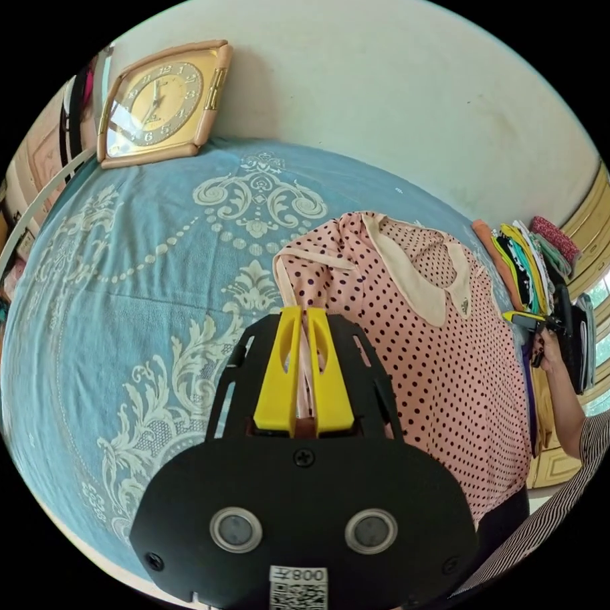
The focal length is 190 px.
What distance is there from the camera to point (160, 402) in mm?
131

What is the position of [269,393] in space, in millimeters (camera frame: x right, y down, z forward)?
(-14, 35, 69)

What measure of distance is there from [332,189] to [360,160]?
29.0cm

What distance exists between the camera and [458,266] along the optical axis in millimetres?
332

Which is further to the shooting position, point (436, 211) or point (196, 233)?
point (436, 211)

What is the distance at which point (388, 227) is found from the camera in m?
0.323

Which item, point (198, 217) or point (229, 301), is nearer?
point (229, 301)

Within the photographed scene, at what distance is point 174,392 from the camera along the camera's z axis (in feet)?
0.456

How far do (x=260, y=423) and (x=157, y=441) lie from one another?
15.6cm

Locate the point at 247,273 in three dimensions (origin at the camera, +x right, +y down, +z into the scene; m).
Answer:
(-0.067, -0.037, 0.215)

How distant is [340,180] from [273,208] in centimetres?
20.7

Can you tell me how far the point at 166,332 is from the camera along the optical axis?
16.2 centimetres

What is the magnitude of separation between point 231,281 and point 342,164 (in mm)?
452

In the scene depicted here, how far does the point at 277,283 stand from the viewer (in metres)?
0.211

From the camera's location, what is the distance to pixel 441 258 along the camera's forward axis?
333 mm

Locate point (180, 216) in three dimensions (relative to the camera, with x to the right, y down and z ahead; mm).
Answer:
(-187, -137, 232)

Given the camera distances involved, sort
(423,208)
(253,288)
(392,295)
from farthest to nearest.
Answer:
(423,208), (392,295), (253,288)

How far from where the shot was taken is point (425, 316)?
0.824 ft

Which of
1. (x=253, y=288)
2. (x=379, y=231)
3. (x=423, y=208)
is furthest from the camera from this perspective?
(x=423, y=208)

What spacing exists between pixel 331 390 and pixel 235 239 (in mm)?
228

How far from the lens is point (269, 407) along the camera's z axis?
64 mm

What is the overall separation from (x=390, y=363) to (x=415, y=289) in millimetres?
132
